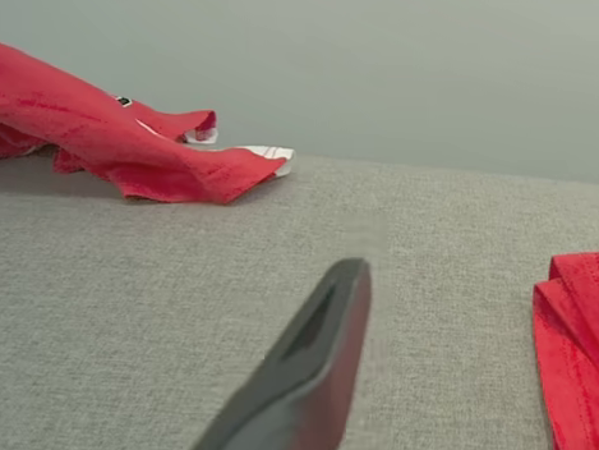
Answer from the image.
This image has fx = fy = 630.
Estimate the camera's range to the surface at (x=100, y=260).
318 millimeters
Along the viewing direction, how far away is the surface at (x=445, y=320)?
267 millimeters
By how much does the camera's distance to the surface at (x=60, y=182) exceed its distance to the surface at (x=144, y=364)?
136 millimeters
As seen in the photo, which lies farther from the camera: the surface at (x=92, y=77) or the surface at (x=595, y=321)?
the surface at (x=92, y=77)
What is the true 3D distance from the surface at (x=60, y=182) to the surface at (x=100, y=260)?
93 millimeters
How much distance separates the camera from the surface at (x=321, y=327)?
90 millimeters
